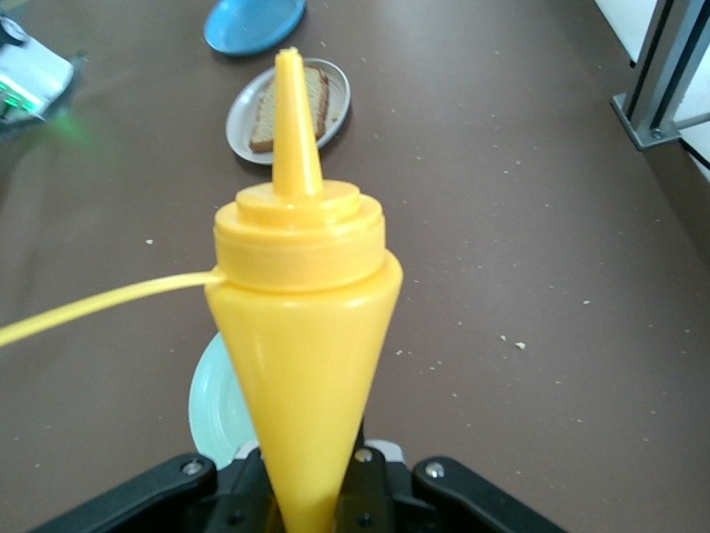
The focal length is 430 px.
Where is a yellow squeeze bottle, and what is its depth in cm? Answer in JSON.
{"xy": [302, 305], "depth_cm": 8.4}
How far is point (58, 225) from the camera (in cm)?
71.4
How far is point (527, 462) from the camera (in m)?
0.38
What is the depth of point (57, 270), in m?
0.67
